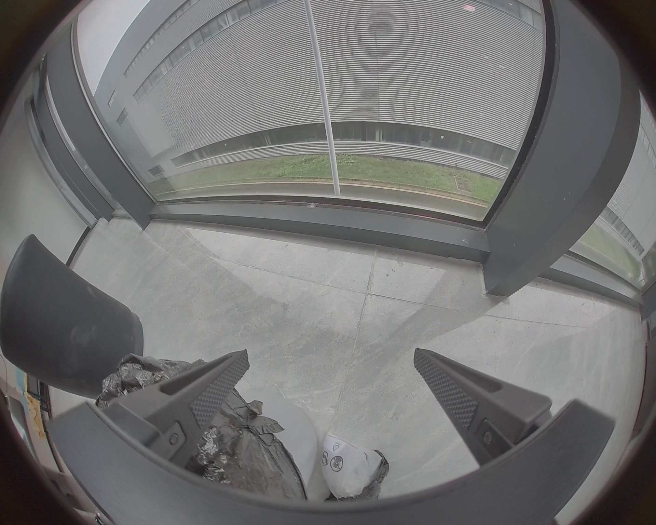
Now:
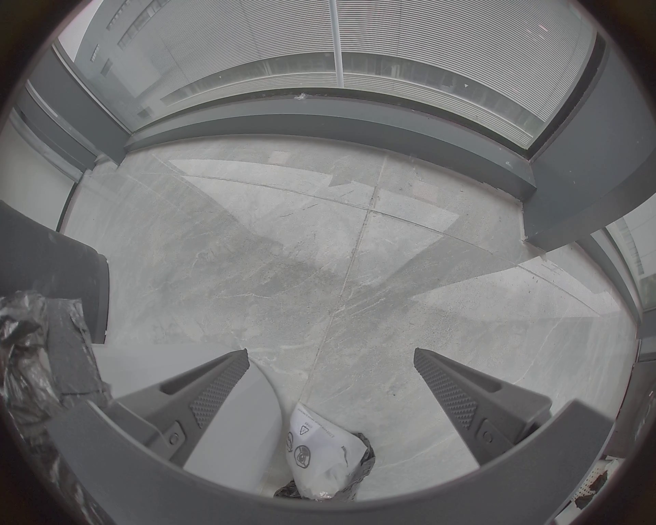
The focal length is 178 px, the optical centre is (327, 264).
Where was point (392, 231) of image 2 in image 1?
[383, 307]
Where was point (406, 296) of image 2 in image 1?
[397, 349]
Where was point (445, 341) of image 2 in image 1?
hidden
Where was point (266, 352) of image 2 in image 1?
[303, 396]
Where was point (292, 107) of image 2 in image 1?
[306, 214]
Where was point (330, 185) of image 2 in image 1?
[338, 276]
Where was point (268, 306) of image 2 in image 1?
[302, 364]
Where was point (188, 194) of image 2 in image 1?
[227, 277]
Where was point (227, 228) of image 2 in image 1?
[266, 308]
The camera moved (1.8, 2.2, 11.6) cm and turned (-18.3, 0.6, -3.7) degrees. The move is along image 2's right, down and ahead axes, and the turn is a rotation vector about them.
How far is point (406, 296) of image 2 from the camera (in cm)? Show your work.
Same point in image 1: (397, 349)
Lens distortion: too large to triangulate
Depth ~ 19.0 cm
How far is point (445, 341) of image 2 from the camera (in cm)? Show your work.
Same point in image 1: hidden, so can't triangulate
Depth ~ 17.4 cm
